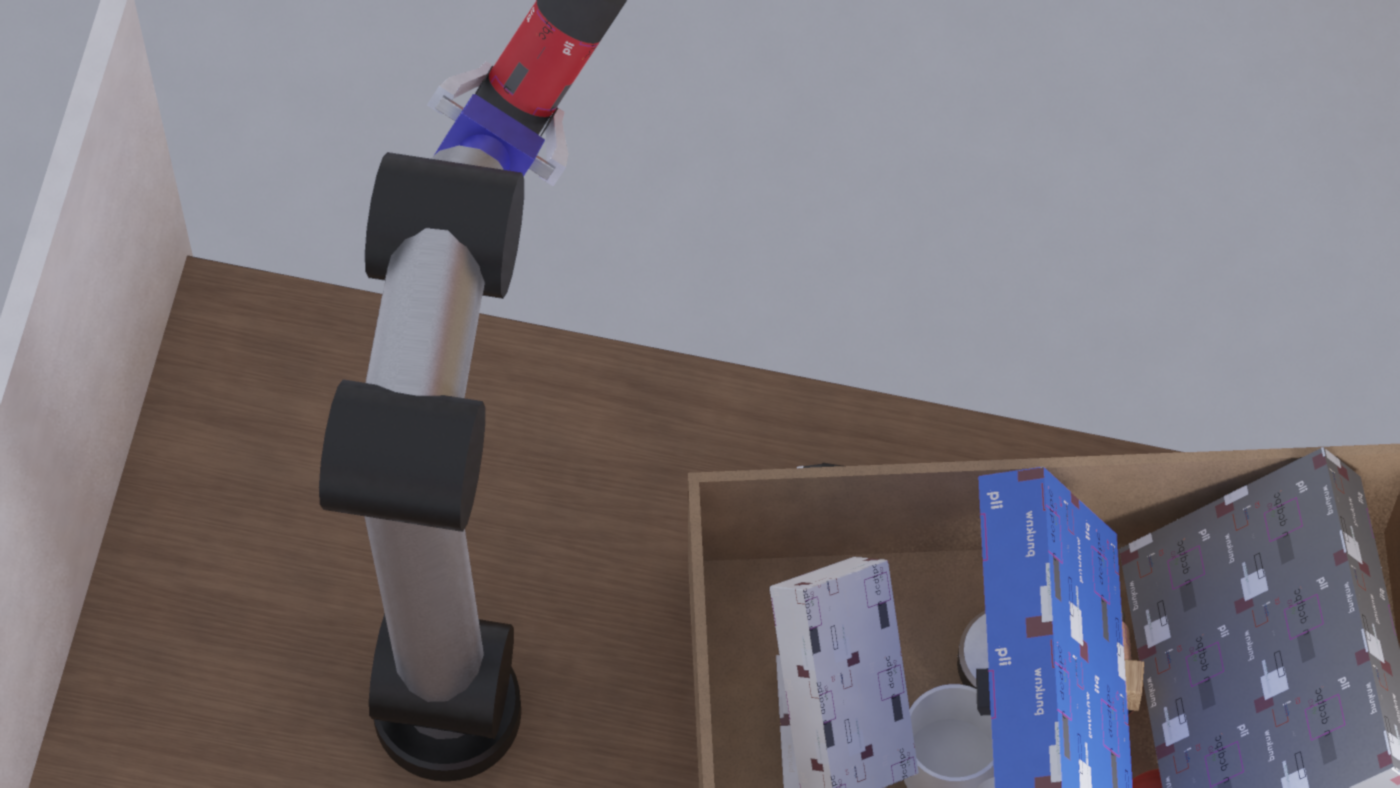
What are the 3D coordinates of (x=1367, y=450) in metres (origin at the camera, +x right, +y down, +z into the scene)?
(0.544, 0.046, 3.542)

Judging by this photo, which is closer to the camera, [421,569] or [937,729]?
[421,569]

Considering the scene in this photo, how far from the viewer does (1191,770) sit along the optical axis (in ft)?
11.371

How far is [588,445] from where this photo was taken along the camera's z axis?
3.729 metres

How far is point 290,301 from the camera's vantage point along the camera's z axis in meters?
3.785

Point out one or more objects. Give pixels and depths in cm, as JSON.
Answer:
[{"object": "bottle", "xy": [547, 57], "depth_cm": 341.9}]

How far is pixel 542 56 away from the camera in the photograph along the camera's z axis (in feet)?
11.218

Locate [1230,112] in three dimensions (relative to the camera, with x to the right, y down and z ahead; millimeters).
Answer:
(571, -303, 4687)

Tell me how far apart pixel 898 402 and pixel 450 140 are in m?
0.585

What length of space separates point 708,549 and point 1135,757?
0.396 meters

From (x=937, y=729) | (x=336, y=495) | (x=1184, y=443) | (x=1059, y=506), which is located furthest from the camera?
(x=1184, y=443)

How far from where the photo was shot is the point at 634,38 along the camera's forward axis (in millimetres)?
4723

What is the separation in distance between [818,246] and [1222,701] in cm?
124.5

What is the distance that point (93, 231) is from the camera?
3.439 metres

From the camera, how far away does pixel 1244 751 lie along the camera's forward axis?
344.0cm

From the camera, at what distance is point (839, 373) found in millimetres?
4555

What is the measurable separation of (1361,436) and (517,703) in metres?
1.272

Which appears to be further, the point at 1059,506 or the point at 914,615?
the point at 914,615
